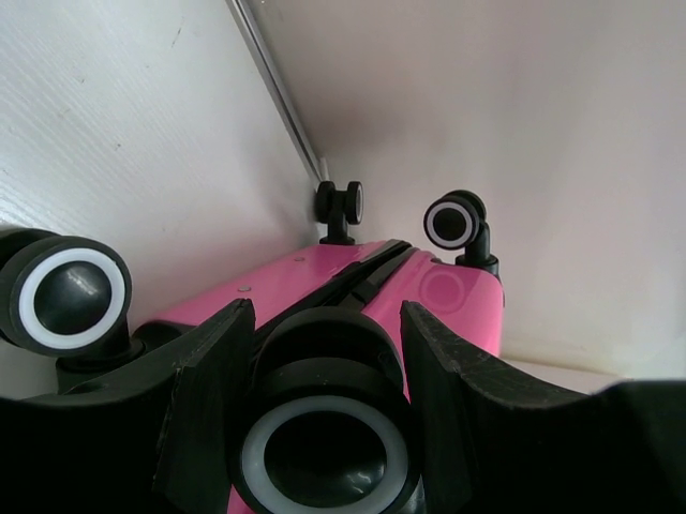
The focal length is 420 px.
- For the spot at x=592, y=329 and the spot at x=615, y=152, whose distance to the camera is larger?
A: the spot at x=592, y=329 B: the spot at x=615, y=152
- A
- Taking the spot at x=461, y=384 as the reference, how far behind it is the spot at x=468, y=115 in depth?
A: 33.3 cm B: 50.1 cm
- A
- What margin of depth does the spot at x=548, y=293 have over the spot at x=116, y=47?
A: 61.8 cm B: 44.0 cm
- B
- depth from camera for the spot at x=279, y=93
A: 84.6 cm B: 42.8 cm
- B
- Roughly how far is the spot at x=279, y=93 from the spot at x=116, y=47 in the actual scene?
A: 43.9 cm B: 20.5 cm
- B
